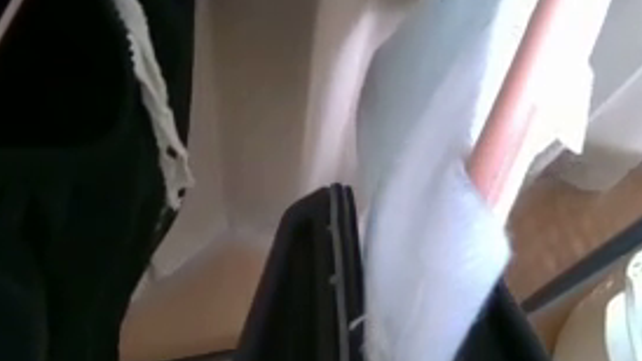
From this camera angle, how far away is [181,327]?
3.992 ft

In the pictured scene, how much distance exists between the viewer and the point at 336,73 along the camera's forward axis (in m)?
0.716

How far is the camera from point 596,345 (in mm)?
1023

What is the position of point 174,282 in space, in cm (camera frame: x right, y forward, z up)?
(-24.1, 123.9, -16.8)

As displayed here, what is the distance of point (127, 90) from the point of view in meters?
0.292

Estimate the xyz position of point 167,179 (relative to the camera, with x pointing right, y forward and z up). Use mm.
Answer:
(-78, 387, 0)

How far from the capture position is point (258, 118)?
0.788 meters

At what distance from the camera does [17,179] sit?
0.237 metres

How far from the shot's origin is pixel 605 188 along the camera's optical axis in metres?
1.406

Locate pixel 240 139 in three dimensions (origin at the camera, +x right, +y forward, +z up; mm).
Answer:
(-89, 839, 44)

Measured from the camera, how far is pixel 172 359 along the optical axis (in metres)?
1.190

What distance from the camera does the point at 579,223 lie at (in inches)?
54.82
